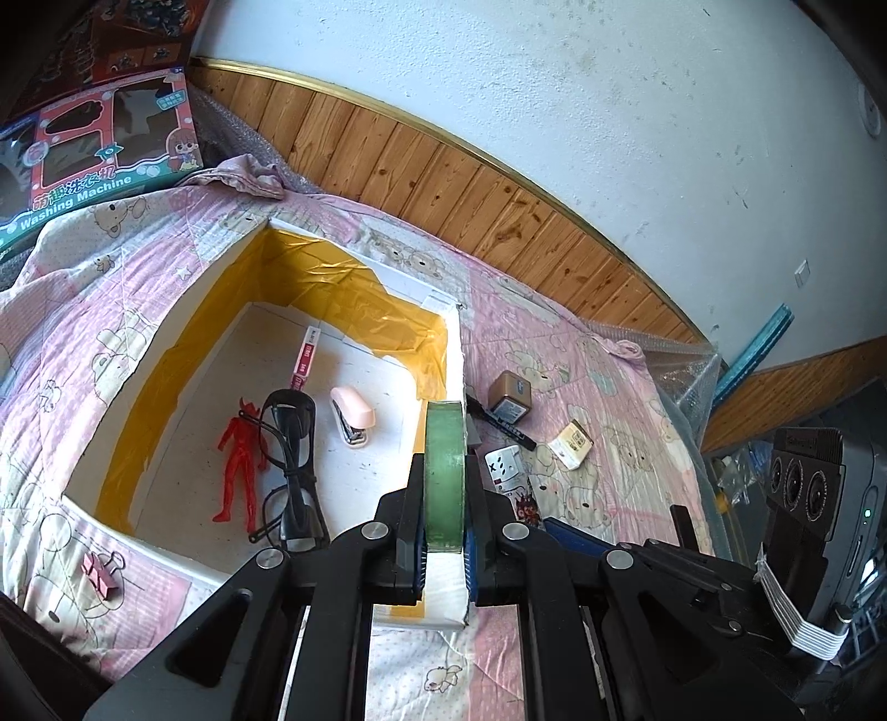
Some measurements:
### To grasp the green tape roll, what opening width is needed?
0.011 m

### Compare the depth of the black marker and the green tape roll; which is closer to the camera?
the green tape roll

